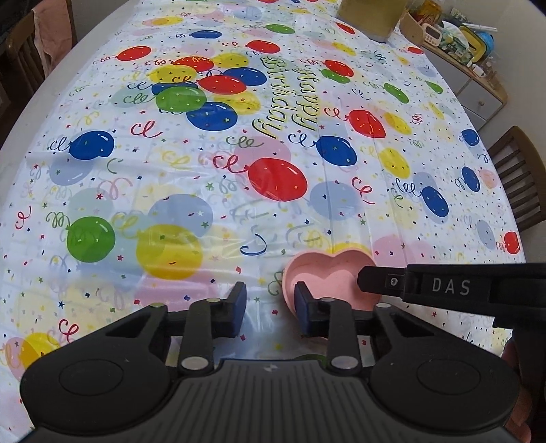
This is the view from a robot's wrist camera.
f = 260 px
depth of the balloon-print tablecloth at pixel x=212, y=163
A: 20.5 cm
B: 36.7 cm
A

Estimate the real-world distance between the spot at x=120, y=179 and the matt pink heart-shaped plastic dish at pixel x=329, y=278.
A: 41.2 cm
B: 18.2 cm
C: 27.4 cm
B

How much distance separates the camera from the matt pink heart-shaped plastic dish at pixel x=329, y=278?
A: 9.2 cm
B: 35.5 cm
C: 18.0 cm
C

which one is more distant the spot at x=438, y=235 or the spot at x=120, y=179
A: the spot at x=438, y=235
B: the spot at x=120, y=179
A

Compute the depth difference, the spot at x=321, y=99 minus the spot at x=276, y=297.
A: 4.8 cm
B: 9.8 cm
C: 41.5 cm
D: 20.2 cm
B

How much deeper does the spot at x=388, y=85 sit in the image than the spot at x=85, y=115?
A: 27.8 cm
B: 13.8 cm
B

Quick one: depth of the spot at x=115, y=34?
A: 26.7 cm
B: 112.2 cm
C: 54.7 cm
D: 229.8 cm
A

